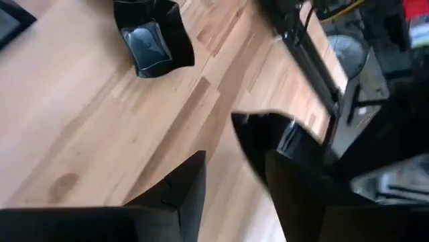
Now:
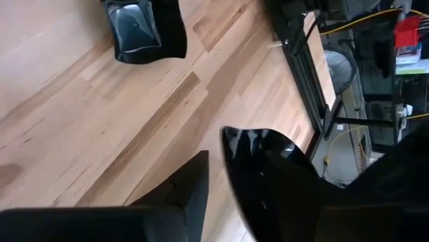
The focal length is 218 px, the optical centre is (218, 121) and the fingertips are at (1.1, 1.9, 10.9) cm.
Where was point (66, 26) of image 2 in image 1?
[94, 57]
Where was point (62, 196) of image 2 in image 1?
[111, 196]
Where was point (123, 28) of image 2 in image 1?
[137, 50]
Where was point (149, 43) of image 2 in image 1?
[161, 58]
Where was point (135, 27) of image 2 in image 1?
[147, 47]
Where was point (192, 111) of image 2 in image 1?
[208, 112]
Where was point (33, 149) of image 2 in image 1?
[83, 160]
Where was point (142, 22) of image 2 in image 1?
[152, 42]
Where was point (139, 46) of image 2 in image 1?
[153, 62]
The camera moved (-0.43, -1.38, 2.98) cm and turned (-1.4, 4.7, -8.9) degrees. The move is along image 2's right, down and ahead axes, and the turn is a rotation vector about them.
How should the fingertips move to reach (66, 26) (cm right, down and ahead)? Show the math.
In image 1: (94, 57)
Lens distortion: small
Corrected for the turn = (94, 57) rotated by (1.4, -4.7, 8.9) degrees = (81, 27)
Parallax in x = 81 − 66 = 15 px
Pixels from centre = 81 − 218 = -137 px
Depth = (focal length × move right − pixels from centre × move ahead) ÷ parallax = (218 × (-0.43) − (-137) × 2.98) ÷ 15 = (-93.74 − (-408.26)) ÷ 15 = 314.52 ÷ 15 = 21.0 cm
Right of the camera ≈ -14.9 cm
Down from the camera ≈ -9.2 cm
From the fingertips = (right, down, depth) − fingertips = (-14.9, -9.2, 21.0) − (1.1, 1.9, 10.9) = (-16.0, -11.1, 10.1) cm
Between the fingers? no
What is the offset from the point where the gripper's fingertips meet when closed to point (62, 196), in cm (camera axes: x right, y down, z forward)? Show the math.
In image 1: (111, 196)
Lens distortion: small
Corrected for the turn = (111, 196) rotated by (1.4, -4.7, 8.9) degrees = (78, 174)
Parallax in y = 174 − 196 = -22 px
Pixels from centre = 174 − 121 = 53 px
Depth = (focal length × move down − pixels from centre × move ahead) ÷ parallax = (218 × (-1.38) − 53 × 2.98) ÷ (-22) = (-300.84 − 157.94) ÷ (-22) = -458.78 ÷ (-22) = 20.9 cm
Right of the camera ≈ -15.2 cm
Down from the camera ≈ 7.3 cm
From the fingertips = (right, down, depth) − fingertips = (-15.2, 7.3, 20.9) − (1.1, 1.9, 10.9) = (-16.3, 5.4, 10.0) cm
Between the fingers? no
